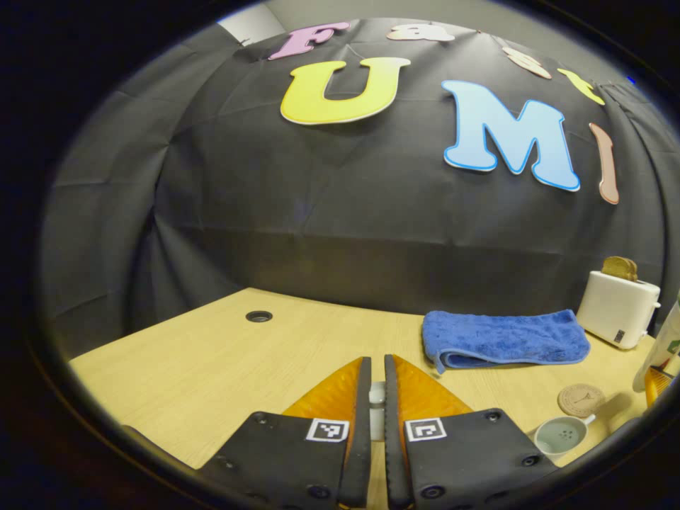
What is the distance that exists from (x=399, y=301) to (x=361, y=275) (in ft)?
0.387

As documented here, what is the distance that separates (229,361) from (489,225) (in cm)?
59.1

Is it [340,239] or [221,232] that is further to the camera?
[221,232]

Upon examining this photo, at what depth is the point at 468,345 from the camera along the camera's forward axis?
0.949 ft

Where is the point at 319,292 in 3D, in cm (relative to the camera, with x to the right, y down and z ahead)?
(-5.5, 11.2, 59.7)

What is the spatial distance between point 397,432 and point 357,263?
0.493 m

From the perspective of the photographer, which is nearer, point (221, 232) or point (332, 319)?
point (332, 319)

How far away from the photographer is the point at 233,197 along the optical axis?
0.607 metres

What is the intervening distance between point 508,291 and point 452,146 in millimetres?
428

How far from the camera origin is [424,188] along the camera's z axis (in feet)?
1.540

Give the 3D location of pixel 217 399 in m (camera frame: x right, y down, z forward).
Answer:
(-0.159, 0.191, 0.190)

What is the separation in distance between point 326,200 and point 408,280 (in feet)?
0.949

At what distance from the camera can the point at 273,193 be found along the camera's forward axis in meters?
0.571

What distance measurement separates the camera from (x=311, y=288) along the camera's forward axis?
23.67 inches

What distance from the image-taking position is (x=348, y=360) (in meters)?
0.326

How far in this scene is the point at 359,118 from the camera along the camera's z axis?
464 millimetres

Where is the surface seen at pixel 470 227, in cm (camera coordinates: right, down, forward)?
(29.0, -7.4, 45.1)

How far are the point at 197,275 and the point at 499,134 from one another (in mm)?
1002

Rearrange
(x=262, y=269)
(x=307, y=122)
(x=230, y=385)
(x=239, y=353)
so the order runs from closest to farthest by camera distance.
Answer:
1. (x=230, y=385)
2. (x=239, y=353)
3. (x=307, y=122)
4. (x=262, y=269)

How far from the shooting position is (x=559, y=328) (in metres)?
0.288

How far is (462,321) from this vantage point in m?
0.408

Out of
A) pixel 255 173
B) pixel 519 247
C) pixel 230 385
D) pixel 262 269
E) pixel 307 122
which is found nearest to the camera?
pixel 230 385

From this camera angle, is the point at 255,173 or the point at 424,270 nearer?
the point at 424,270
